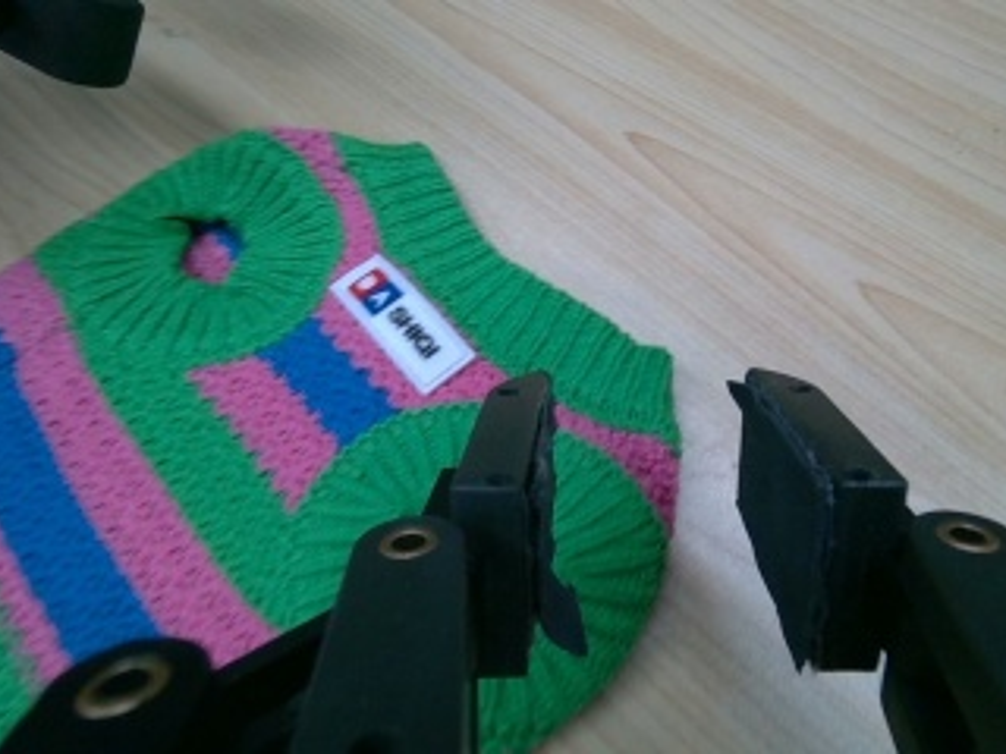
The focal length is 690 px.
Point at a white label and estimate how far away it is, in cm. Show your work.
Position in the image: (391, 309)
Opposite edges: (377, 344), (429, 298)
Size in the image = √((429 − 377)² + (344 − 298)²) = 69 px
True size ≈ 1.5 cm
Depth = focal length × true size / size in the image = 690 × 1.5 / 69 = 15.0 cm
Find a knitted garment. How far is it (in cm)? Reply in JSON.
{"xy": [183, 428], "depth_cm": 14.3}
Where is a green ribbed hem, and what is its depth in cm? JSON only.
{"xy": [536, 331], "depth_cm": 15.1}
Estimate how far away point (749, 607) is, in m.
0.129
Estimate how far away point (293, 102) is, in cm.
20.6
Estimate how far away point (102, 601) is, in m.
0.127
